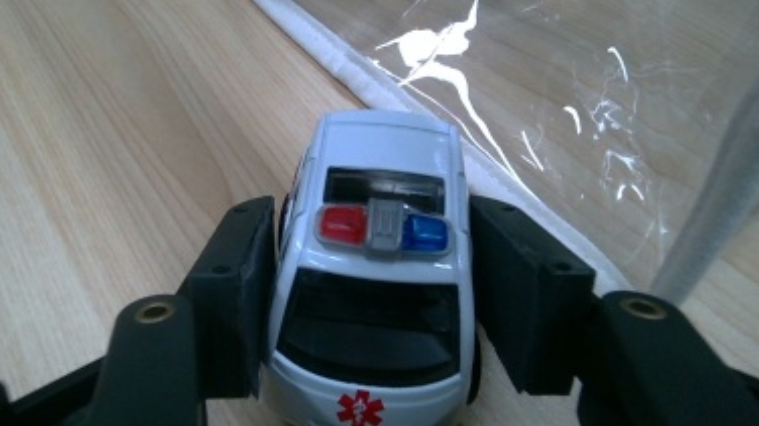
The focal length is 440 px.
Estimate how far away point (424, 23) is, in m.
0.16
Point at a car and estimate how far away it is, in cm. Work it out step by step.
Pixel: (370, 358)
Opposite edges: (277, 274), (471, 274)
Size in pixels = 471 - 277 = 194 px
Physical size ≈ 3.4 cm
Depth = focal length × physical size / size in pixels = 440 × 3.4 / 194 = 7.7 cm
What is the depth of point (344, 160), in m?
0.09
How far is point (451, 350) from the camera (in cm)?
7.2
